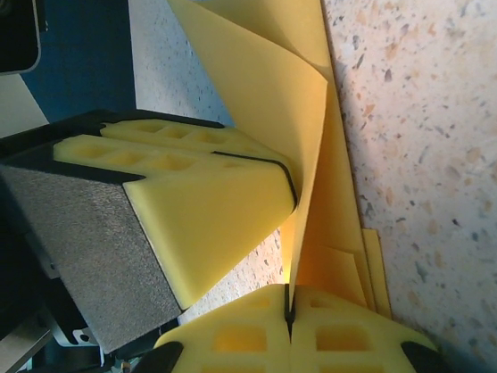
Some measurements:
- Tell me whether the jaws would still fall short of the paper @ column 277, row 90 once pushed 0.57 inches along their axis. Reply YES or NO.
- YES.
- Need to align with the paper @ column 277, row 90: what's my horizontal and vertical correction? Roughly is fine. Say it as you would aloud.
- Left zero inches / up two inches.
